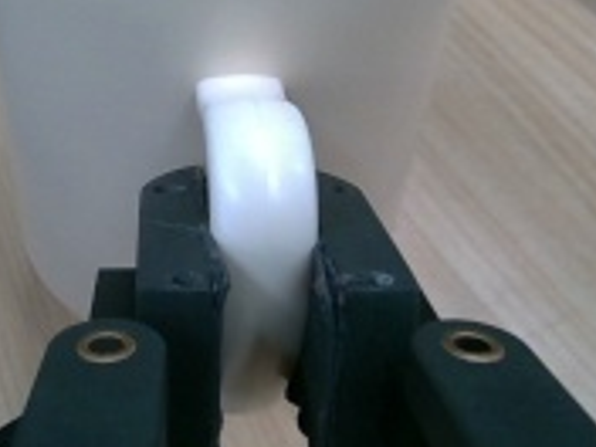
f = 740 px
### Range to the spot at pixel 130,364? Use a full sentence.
The depth at the spot at pixel 130,364 is 6.5 cm.

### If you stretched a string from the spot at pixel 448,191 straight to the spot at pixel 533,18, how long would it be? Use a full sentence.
From the spot at pixel 448,191 to the spot at pixel 533,18 it is 7.0 cm.

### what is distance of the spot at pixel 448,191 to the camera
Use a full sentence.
Seen from the camera, the spot at pixel 448,191 lies at a depth of 19.0 cm.

